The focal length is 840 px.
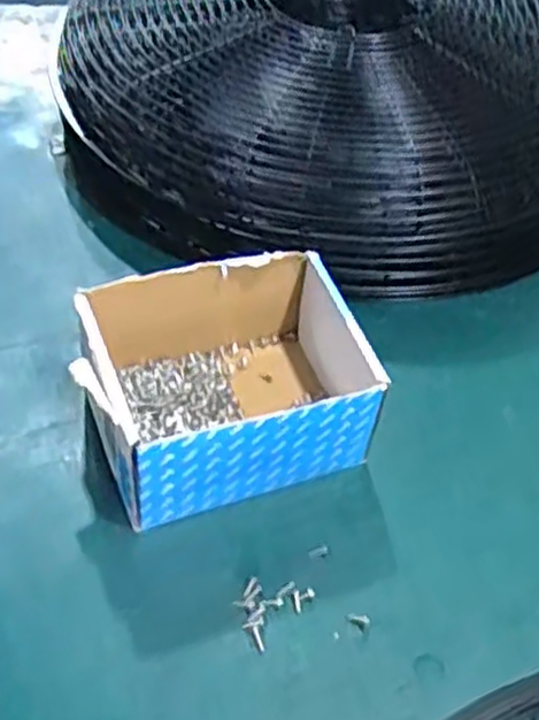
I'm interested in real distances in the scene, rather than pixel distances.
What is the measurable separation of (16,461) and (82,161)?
9.09 inches

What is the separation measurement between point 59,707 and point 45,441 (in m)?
0.140

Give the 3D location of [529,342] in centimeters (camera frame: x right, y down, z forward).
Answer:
(16.6, -1.1, 52.7)

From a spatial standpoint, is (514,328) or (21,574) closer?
(21,574)

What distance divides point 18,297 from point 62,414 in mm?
100

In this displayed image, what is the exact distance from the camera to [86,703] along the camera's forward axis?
14.47 inches

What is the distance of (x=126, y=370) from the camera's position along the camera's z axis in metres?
0.474

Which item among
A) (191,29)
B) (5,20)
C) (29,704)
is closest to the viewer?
(29,704)

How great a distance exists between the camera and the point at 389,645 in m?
0.394

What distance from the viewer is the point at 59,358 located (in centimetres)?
48.5

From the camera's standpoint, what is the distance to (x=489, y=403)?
49.4 centimetres

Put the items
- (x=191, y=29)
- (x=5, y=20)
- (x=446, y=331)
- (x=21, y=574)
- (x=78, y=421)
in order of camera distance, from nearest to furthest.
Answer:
(x=21, y=574)
(x=78, y=421)
(x=446, y=331)
(x=191, y=29)
(x=5, y=20)

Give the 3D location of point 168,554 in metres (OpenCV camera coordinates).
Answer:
(-0.050, 0.096, 0.420)

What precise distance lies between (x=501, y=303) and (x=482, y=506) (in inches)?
6.13

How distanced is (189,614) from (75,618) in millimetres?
52

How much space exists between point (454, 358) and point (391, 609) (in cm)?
17.0

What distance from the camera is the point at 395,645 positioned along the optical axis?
39.4 centimetres

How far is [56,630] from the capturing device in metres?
0.389

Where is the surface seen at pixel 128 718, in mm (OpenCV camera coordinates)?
(-60, 153, 365)

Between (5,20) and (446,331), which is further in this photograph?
(5,20)

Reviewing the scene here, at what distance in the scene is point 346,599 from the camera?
406 millimetres

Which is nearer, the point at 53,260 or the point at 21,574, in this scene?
the point at 21,574

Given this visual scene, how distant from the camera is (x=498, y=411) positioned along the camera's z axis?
1.611ft
